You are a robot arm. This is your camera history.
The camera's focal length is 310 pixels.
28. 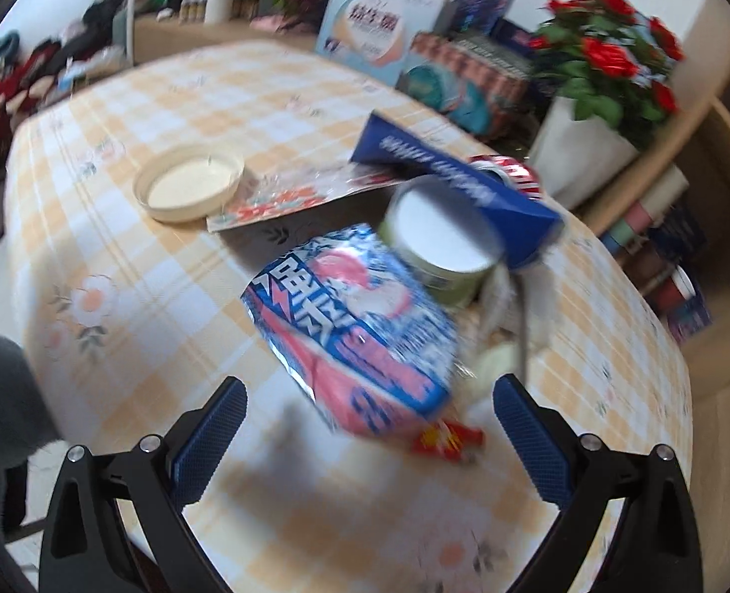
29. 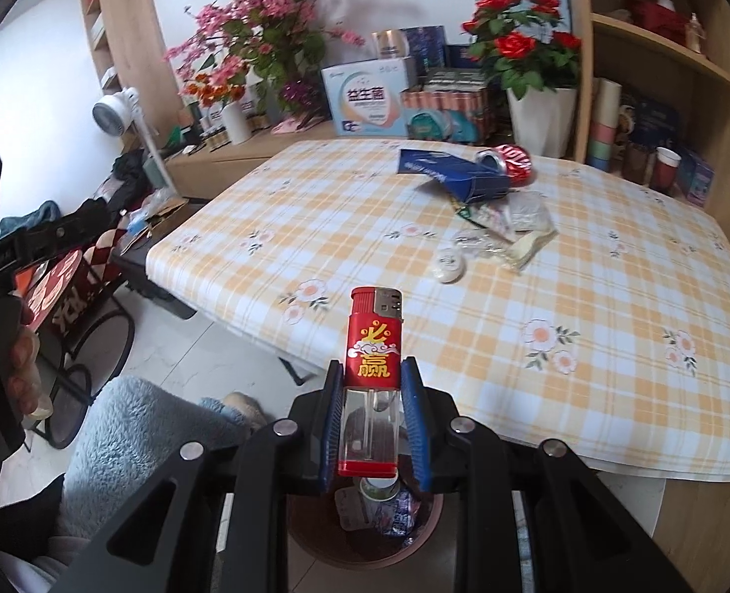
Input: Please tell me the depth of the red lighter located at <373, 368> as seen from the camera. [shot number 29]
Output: Approximately 12.2 cm
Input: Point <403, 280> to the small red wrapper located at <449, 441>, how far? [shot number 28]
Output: Approximately 9.6 cm
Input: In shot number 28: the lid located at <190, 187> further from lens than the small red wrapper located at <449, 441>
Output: Yes
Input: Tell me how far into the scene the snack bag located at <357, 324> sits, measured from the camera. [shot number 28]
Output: Approximately 15.1 cm
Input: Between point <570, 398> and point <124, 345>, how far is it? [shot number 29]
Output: Approximately 154.7 cm
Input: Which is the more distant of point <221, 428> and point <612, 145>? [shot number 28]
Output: Point <612, 145>
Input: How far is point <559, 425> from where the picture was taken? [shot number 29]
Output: Approximately 21.1 cm
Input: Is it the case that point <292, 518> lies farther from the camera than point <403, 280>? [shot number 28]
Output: No
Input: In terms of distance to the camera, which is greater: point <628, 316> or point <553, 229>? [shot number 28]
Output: Point <628, 316>
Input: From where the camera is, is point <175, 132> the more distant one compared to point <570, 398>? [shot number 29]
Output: Yes
